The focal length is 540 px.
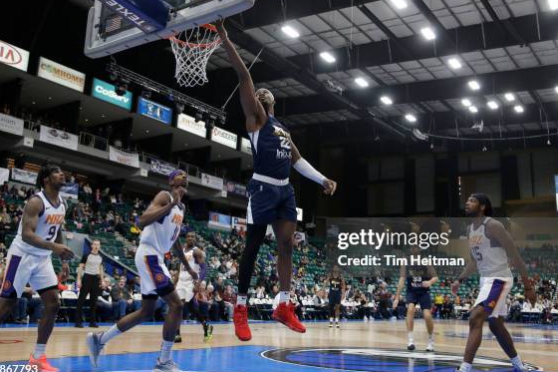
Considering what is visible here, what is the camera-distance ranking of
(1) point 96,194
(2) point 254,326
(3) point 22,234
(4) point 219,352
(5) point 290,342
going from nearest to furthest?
(3) point 22,234 → (4) point 219,352 → (5) point 290,342 → (2) point 254,326 → (1) point 96,194

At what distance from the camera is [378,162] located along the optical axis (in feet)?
128

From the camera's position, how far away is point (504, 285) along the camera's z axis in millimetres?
6019

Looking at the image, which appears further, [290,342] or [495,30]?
[495,30]

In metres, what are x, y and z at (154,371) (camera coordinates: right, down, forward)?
(-1.30, 1.95, 5.72)

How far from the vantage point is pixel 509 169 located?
35.8 m

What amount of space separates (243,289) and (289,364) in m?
2.95

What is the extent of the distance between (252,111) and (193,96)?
23.2 m

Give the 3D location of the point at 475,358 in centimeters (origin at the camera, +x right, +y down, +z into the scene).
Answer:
(307, 269, 858)

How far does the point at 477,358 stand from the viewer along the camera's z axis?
862 cm

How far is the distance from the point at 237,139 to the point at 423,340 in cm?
2037

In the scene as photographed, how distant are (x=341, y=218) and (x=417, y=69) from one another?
47.4 ft

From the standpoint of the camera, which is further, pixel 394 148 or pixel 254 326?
pixel 394 148

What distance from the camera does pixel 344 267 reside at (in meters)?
32.4

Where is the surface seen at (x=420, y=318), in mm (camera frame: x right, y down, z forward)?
(7543, 7042, 29107)

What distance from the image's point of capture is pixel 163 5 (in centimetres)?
663

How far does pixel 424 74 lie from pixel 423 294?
17.0 meters

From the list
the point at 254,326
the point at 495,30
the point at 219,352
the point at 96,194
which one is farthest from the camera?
the point at 96,194

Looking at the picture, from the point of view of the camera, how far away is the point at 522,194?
35370 millimetres

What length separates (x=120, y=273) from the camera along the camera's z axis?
17836mm

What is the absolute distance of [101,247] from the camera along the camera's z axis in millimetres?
19124

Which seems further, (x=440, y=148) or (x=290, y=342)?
(x=440, y=148)

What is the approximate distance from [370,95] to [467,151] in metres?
12.8
